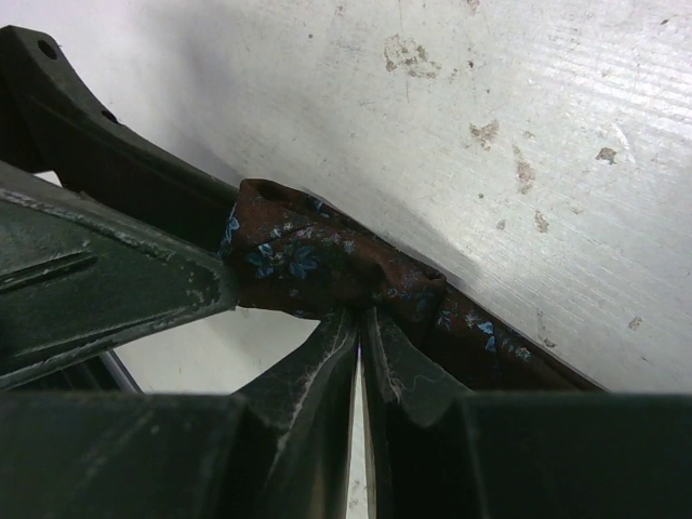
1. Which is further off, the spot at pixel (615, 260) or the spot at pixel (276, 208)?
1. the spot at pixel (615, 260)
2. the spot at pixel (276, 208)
2
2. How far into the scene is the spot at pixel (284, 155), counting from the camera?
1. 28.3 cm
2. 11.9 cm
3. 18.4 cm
3
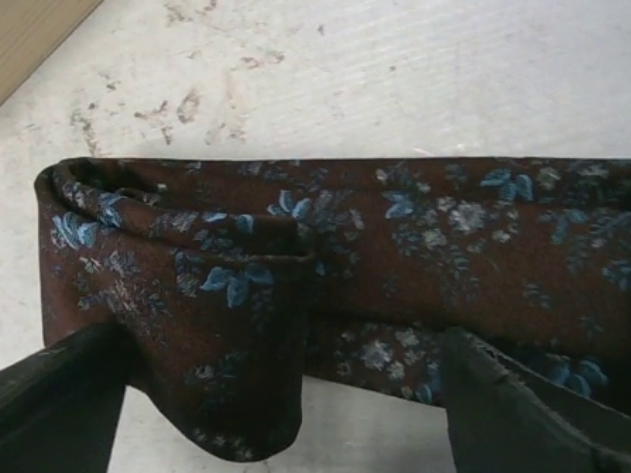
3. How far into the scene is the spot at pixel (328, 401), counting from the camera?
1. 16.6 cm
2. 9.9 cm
1
